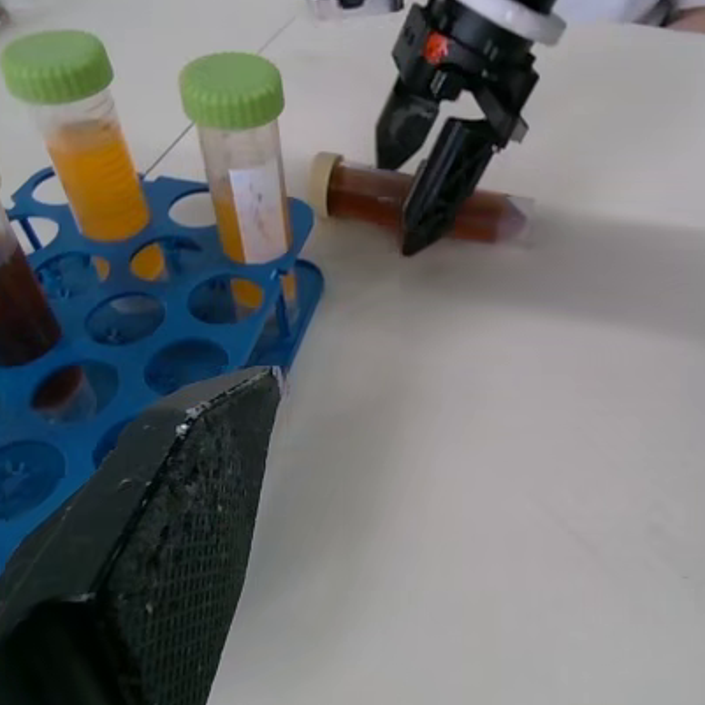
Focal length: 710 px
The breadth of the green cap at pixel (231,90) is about 3 cm.
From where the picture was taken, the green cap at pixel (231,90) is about 24 cm away.
